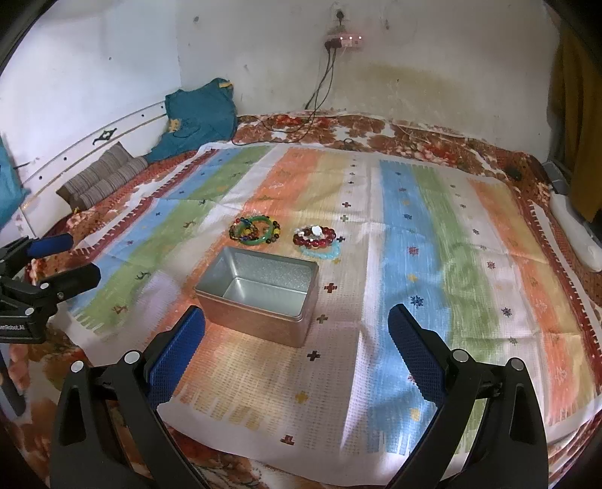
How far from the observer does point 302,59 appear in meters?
0.821

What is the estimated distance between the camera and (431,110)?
0.794 meters

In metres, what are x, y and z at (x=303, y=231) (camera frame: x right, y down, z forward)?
(0.006, -0.028, 0.437)

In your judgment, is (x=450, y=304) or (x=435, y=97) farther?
(x=435, y=97)

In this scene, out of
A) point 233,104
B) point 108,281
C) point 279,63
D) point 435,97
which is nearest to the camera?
point 108,281

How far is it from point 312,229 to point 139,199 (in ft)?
1.846

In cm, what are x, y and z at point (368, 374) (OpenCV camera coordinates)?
(7.9, 15.0, 23.3)

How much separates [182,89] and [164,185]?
902mm

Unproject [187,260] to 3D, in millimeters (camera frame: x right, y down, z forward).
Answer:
(-205, 26, 385)

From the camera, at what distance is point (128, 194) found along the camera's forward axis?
626 millimetres

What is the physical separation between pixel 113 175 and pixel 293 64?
933 mm

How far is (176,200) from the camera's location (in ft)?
1.782

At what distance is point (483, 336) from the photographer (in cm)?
25.0

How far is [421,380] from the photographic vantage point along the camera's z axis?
0.230 ft

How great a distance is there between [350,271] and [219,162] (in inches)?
24.38

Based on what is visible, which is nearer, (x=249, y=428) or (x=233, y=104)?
(x=249, y=428)

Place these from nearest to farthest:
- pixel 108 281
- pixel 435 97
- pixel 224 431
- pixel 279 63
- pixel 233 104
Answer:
pixel 224 431, pixel 108 281, pixel 435 97, pixel 279 63, pixel 233 104

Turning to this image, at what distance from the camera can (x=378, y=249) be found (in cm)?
39.8

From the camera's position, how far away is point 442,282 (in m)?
0.339

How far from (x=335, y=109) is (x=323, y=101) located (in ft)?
0.224

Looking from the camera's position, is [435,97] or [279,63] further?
[279,63]

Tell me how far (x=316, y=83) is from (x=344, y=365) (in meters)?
1.114

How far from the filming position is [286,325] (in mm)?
243
